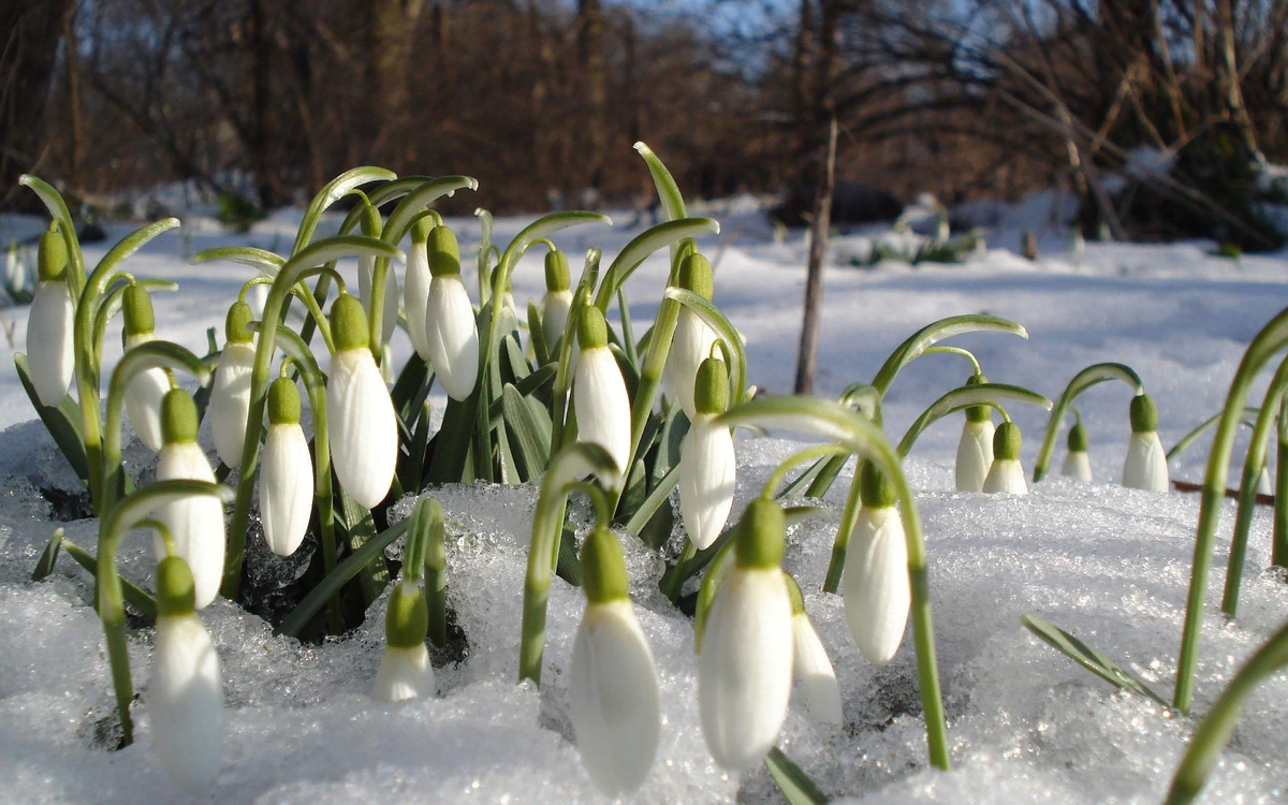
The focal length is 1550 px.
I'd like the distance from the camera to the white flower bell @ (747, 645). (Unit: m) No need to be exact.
0.16 m.
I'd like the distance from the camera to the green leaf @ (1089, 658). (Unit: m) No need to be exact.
0.19 m.
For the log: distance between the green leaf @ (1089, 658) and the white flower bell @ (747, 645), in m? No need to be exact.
0.06 m.
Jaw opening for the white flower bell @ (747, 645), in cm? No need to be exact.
1 cm.
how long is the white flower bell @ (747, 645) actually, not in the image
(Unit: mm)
28 mm.
